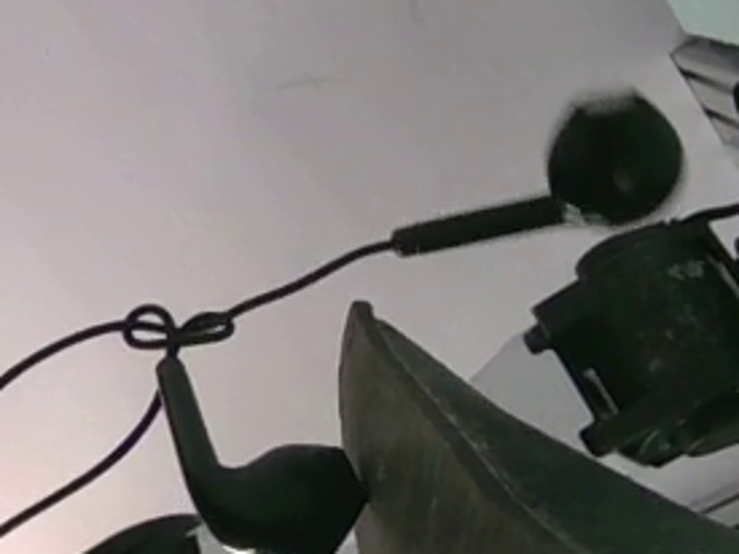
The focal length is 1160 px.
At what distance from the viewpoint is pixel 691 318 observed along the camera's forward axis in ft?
1.551

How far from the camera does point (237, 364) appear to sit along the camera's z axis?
83.3 cm

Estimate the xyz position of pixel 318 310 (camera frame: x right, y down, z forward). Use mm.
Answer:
(-40, 23, 828)

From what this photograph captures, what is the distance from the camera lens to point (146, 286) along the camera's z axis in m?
0.817

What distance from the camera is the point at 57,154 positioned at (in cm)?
78.9

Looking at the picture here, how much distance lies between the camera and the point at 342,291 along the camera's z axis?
0.825 m

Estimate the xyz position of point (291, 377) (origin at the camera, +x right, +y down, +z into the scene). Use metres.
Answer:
(-0.059, 0.071, 0.838)

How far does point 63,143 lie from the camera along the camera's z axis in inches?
30.99

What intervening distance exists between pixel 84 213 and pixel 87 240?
0.064ft

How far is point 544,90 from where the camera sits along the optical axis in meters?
0.797

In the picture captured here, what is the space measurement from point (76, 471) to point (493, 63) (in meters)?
0.419

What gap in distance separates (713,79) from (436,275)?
0.218m

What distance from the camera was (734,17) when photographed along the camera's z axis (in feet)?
1.966

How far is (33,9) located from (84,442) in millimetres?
318

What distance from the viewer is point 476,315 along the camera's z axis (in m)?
0.835

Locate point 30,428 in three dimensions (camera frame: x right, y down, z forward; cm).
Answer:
(-25.3, 11.4, 84.1)
